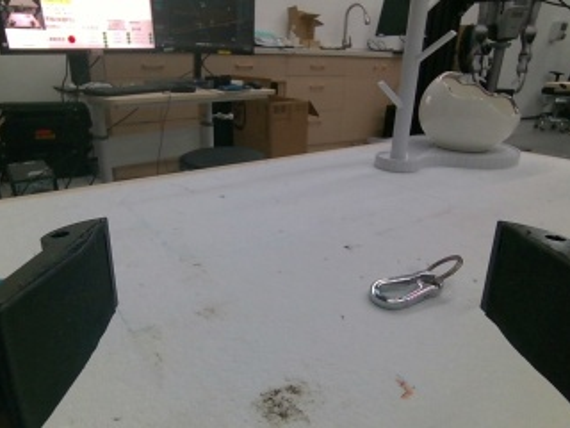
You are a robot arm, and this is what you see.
The width of the white bowl seen at (469, 115) is 0.126 m.
A string stretched from the polished metal carabiner clip seen at (398, 291) to the white stand seen at (414, 154) would measure 0.358 m.
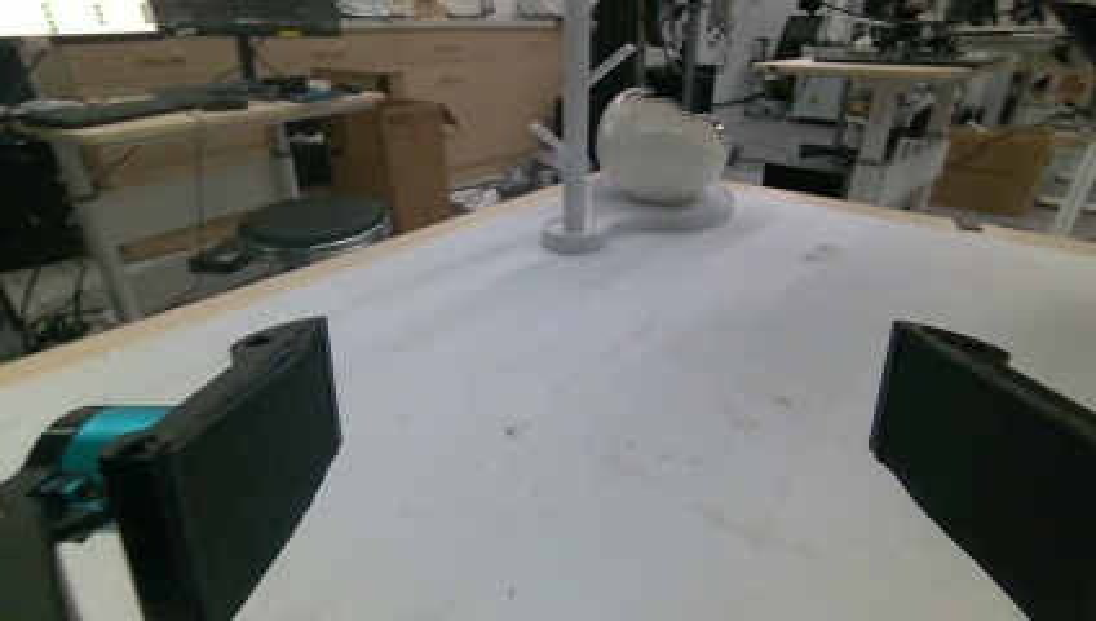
The width of the white eggshell-shaped bowl seen at (663, 148) is 0.126 m.
A string stretched from the white stand seen at (626, 216) to the white eggshell-shaped bowl seen at (663, 148) would measure 0.070 m.
